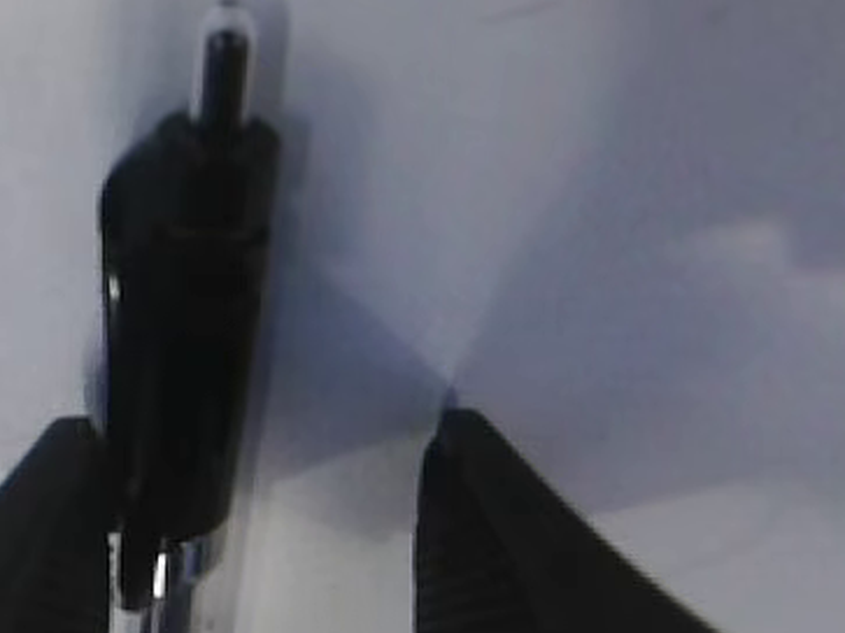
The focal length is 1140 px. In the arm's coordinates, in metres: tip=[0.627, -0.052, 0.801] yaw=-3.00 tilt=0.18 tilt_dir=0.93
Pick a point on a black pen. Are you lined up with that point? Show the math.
Black pen: pixel (187, 301)
Spot straight below the gripper: (254, 449)
Error right in the image ≈ -0.006 m
Error up in the image ≈ 0.024 m
Image right, in the arm's axes = (cos(yaw), sin(yaw)) = (cos(-3.00), sin(-3.00)) = (-0.990, -0.141)
Image up, in the arm's axes = (-sin(yaw), cos(yaw)) = (0.141, -0.990)
Move = error right × image right + error up × image up = -0.006 × (-0.990, -0.141) + 0.024 × (0.141, -0.990) = (0.009, -0.023) m
Goal = tip + move = (0.627, -0.052) + (0.009, -0.023) = (0.636, -0.075) m
Distance to move = √(0.009² + (-0.023)²) = 0.025 m
Lined up (within 0.02 m)? 0.025 ≥ 0.02, so no
